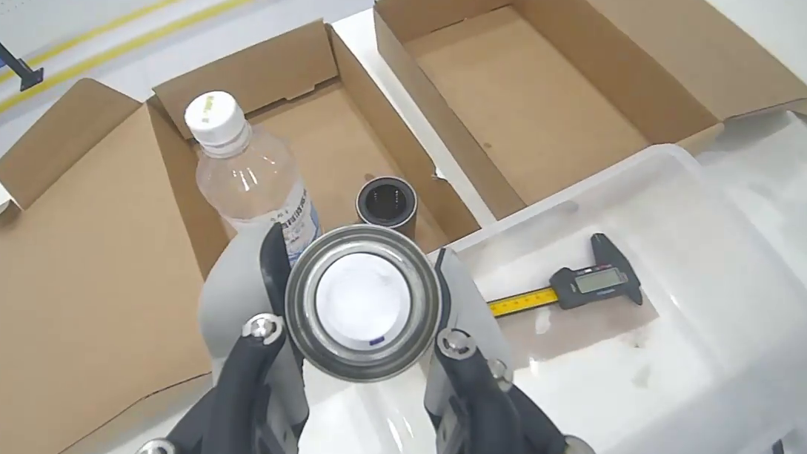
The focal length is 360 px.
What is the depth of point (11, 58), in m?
1.754
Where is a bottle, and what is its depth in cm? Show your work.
Location: (251, 172)
Edge pixels: (215, 208), (282, 142)
Size in pixels = sqrt((282 - 215)^2 + (208 - 142)^2) = 94 px
Physical size ≈ 6.2 cm
Depth = focal length * physical size / size in pixels = 360 * 6.2 / 94 = 23.7 cm
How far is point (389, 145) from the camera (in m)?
0.381
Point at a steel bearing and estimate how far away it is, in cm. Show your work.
Location: (300, 302)
Edge pixels: (363, 223), (363, 382)
Size in pixels = 382 - 223 = 159 px
Physical size ≈ 4.8 cm
Depth = focal length * physical size / size in pixels = 360 * 4.8 / 159 = 10.9 cm
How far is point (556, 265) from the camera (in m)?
0.328
